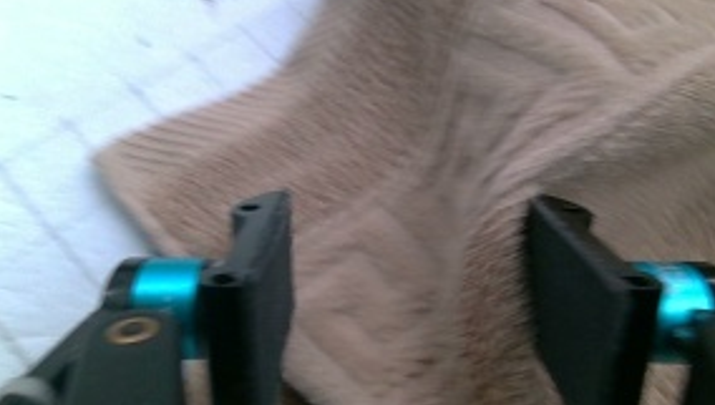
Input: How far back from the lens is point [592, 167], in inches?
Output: 4.5 inches
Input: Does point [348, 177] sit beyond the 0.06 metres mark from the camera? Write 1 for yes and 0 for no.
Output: 1
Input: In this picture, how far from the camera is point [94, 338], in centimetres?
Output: 6.6 centimetres
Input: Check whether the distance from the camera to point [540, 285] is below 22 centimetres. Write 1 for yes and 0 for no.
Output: 1
